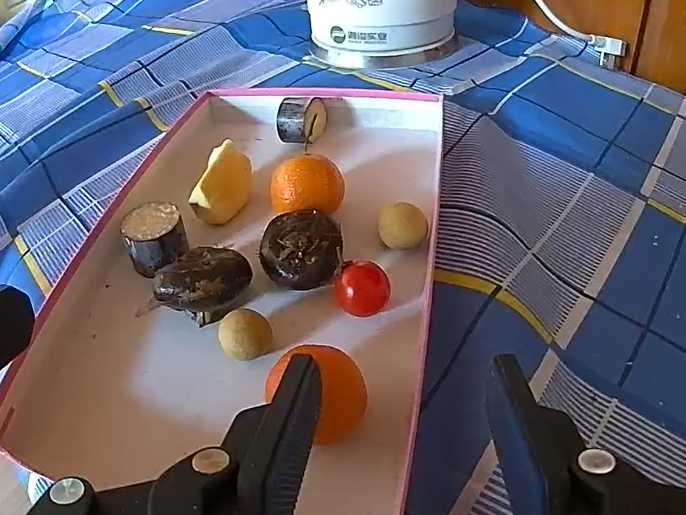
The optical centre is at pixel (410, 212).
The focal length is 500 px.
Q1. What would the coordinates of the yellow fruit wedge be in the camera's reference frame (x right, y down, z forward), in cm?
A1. (-10.4, -2.6, 27.2)

